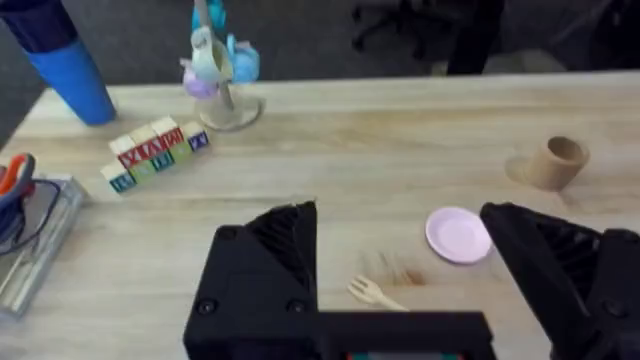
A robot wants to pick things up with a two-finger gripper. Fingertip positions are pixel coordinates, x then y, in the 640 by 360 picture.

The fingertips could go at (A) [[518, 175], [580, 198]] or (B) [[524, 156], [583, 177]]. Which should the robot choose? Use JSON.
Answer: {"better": "B", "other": "misses"}

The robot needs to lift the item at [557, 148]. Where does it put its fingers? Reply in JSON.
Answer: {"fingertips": [[526, 149], [584, 178]]}

